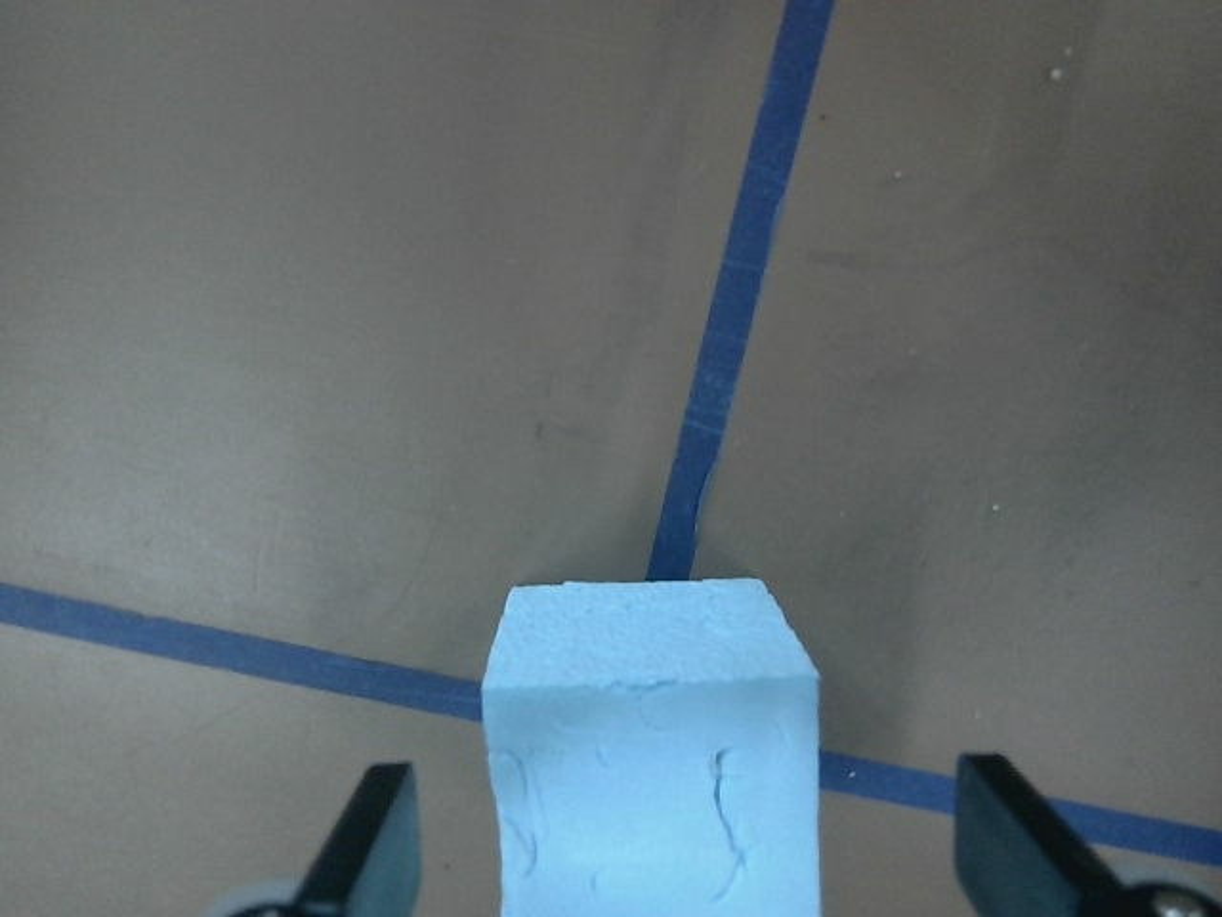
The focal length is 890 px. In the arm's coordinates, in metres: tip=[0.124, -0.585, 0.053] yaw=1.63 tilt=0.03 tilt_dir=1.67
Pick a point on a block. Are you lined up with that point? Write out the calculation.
Block: at (652, 707)
Going straight down, the gripper lands at: (680, 778)
Offset right in the image ≈ -0.005 m
Offset up in the image ≈ 0.016 m
Image right, in the arm's axes = (cos(yaw), sin(yaw)) = (cos(1.63), sin(1.63)) = (-0.059, 0.998)
Image up, in the arm's axes = (-sin(yaw), cos(yaw)) = (-0.998, -0.059)
Move = offset right · image right + offset up · image up = -0.005 · (-0.059, 0.998) + 0.016 · (-0.998, -0.059) = (-0.016, -0.006) m
New position = tip + move = (0.124, -0.585) + (-0.016, -0.006) = (0.108, -0.591) m
Distance to move = √((-0.016)² + (-0.006)²) = 0.017 m
Lined up (within 0.02 m)? 0.017 < 0.02, so yes
